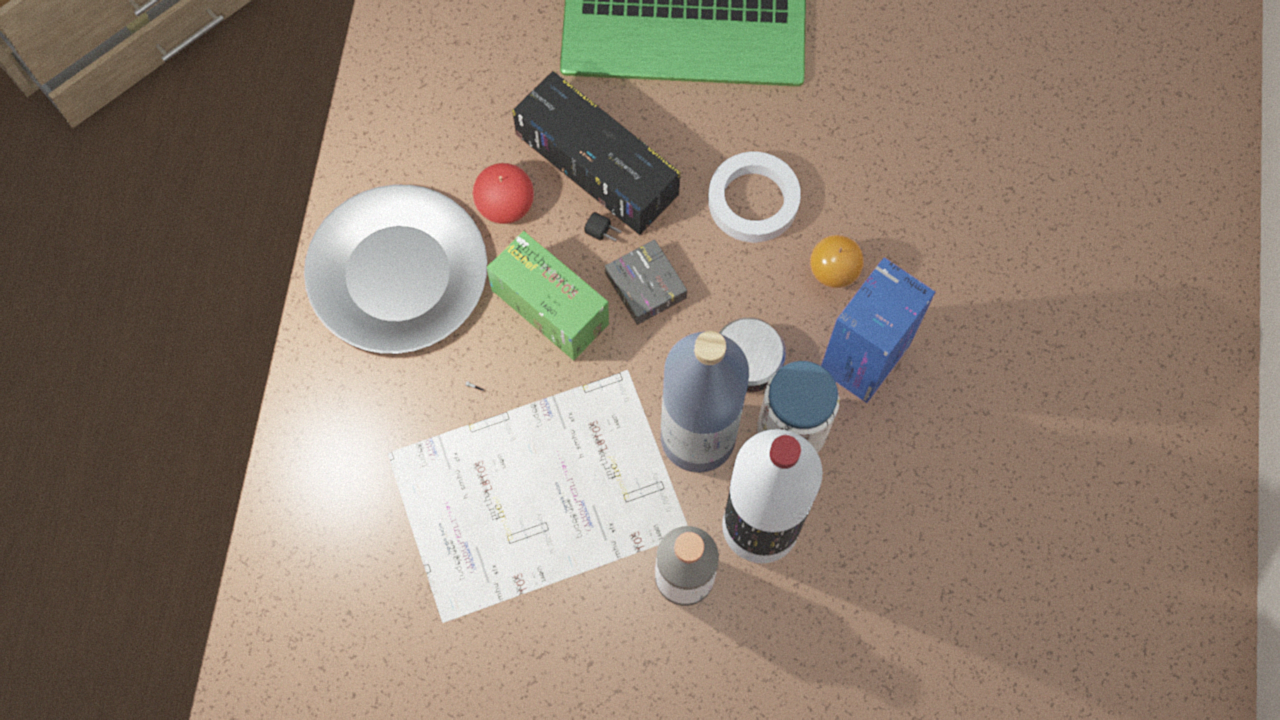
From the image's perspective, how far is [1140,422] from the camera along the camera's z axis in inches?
72.79

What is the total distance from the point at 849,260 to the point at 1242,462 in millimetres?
512

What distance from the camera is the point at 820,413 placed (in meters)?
1.707

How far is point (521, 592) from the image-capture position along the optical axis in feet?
5.836

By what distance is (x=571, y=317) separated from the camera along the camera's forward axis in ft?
5.935

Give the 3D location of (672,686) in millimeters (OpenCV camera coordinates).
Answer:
(36, 361, 1745)

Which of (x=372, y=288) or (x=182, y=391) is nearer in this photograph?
(x=372, y=288)

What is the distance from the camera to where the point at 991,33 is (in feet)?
6.634

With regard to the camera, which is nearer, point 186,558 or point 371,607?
point 371,607

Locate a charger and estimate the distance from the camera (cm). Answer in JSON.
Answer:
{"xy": [599, 227], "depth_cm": 190.2}

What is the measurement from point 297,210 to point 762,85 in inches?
45.83

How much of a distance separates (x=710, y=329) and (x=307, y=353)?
480mm

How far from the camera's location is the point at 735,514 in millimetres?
1666

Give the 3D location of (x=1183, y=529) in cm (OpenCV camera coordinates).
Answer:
(62.3, 19.4, 180.6)

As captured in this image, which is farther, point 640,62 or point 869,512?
point 640,62

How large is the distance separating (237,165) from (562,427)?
51.36 inches

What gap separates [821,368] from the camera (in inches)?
67.90

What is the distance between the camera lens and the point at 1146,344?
6.172 ft
